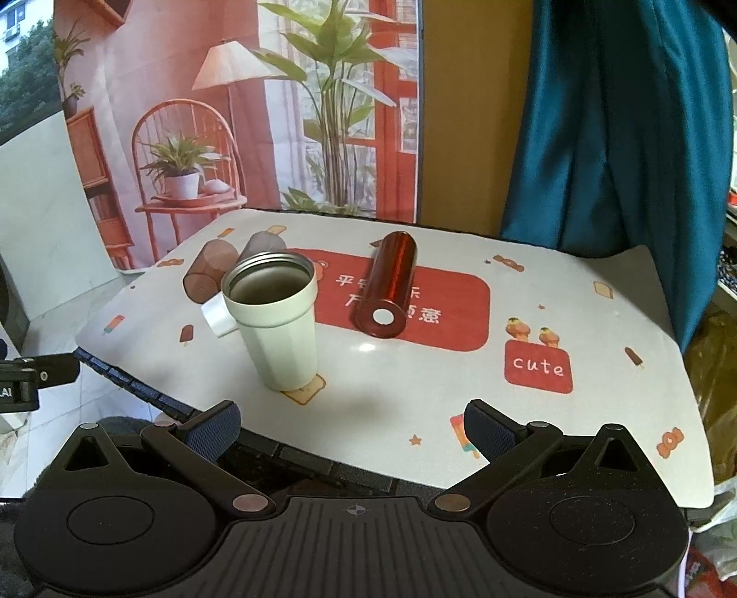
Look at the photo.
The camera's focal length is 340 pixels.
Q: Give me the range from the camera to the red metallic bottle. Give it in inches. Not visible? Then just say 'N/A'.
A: The depth is 16.8 in.
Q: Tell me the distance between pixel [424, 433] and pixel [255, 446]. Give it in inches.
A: I get 6.8 in.
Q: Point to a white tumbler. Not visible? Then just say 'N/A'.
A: [277, 322]
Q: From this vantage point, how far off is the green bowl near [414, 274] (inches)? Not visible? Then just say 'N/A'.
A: N/A
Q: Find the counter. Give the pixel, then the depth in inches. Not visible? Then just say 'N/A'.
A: [415, 382], 15.0 in
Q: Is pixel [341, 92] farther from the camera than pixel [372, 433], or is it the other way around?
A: Looks like pixel [341, 92].
